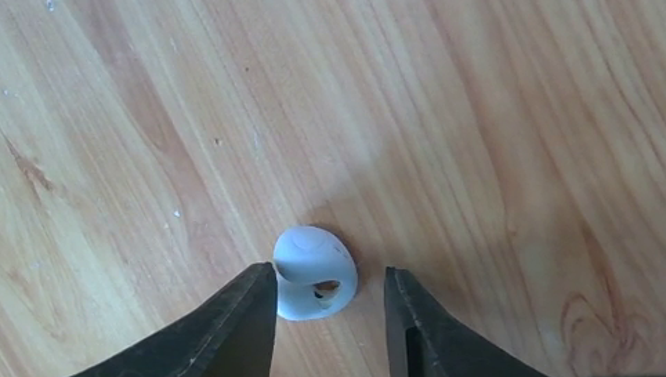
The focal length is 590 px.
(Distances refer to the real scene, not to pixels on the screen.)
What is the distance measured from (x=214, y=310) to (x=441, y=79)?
6.6cm

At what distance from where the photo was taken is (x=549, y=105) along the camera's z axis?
4.65 inches

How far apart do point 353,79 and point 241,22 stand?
32 mm

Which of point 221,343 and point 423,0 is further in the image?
point 423,0

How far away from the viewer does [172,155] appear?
0.562 feet

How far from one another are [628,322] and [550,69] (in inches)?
2.27

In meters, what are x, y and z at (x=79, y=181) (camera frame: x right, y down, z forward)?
(-0.082, -0.002, 0.195)

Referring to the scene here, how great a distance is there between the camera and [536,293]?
133 mm

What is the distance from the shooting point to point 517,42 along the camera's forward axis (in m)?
0.12

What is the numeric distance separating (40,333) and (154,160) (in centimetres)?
11.2

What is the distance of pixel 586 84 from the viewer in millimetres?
114

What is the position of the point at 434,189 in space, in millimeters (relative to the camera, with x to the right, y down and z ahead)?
(24, 0, 136)

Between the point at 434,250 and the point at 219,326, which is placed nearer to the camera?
the point at 219,326

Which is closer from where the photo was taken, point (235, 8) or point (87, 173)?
point (235, 8)

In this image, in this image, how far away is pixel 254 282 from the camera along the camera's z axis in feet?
0.42

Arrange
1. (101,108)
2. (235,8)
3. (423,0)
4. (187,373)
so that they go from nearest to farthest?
(187,373) < (423,0) < (235,8) < (101,108)

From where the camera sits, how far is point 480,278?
5.46 inches

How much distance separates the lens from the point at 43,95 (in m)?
0.19

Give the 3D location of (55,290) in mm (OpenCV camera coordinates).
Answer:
(-103, 38, 223)

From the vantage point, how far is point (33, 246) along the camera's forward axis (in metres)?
0.22

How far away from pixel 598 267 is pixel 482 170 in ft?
0.11

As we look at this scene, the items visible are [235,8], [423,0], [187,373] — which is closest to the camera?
[187,373]

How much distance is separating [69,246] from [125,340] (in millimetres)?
39
